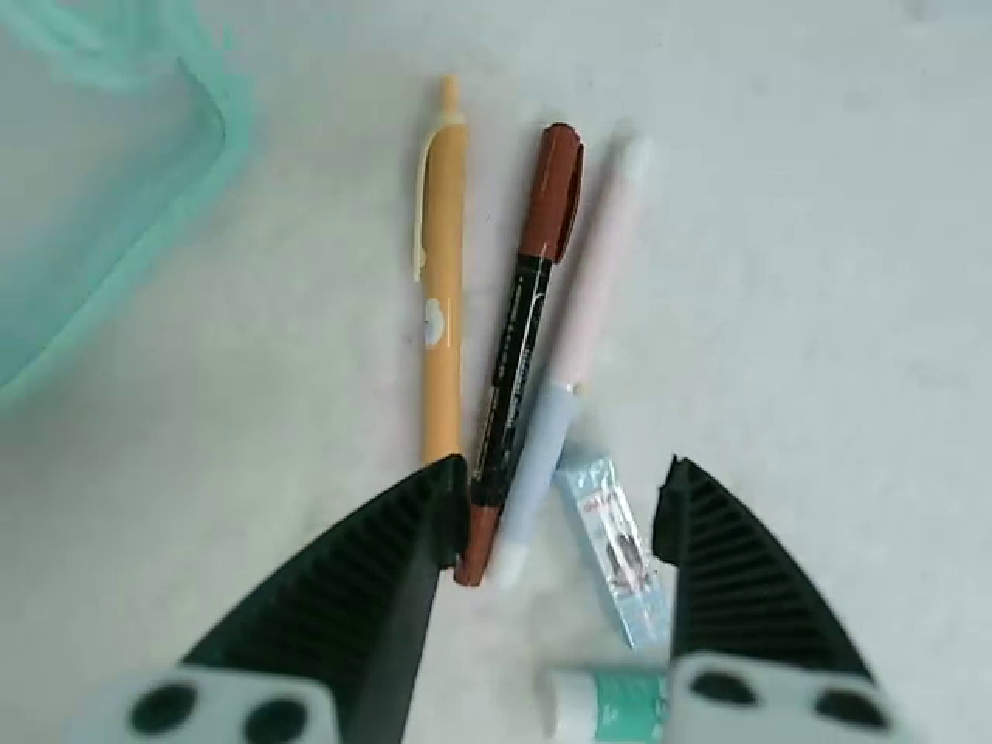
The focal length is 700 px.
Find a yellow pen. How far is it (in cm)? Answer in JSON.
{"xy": [442, 295], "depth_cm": 20.7}
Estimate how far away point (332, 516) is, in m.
0.21
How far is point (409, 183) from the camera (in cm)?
21.0
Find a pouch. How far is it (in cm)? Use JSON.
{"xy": [210, 154], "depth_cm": 20.2}
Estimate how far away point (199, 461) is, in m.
0.20
